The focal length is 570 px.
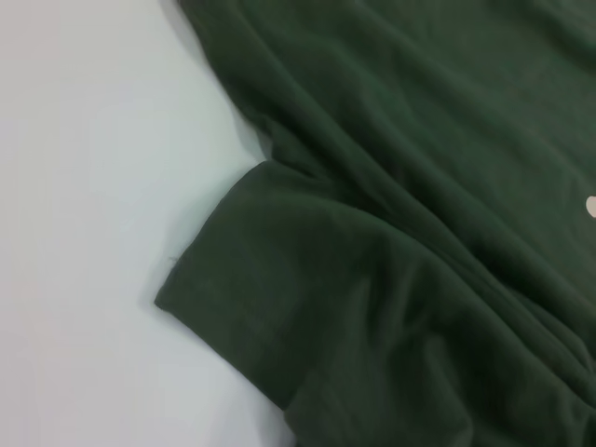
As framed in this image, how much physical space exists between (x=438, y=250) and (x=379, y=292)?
0.034 metres

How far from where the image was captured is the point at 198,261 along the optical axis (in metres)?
0.220

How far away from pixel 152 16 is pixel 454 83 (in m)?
0.156

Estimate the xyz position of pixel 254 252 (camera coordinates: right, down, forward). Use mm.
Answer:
(-15, 11, 230)

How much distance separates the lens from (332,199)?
251mm

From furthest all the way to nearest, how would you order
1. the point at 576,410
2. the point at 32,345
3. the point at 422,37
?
1. the point at 422,37
2. the point at 576,410
3. the point at 32,345

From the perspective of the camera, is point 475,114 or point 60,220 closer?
point 60,220

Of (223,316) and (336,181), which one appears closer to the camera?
(223,316)

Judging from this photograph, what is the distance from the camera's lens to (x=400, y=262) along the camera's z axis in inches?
9.26

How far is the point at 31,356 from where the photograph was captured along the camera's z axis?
0.627 ft

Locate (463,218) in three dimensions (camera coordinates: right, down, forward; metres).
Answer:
(0.077, -0.004, 0.257)

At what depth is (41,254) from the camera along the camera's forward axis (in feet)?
0.677

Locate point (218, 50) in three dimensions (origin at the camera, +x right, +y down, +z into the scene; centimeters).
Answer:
(-3.5, -8.3, 26.9)

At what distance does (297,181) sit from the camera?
25.1cm

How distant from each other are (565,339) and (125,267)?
181 mm

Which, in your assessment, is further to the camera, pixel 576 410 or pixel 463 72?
pixel 463 72

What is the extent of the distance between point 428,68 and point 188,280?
0.569ft

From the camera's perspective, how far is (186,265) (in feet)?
0.714

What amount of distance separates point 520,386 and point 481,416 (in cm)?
2.0

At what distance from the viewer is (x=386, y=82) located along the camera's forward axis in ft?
0.942

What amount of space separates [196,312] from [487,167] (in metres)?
0.158

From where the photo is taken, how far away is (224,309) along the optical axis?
0.709ft

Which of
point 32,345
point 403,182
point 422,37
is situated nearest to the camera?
point 32,345
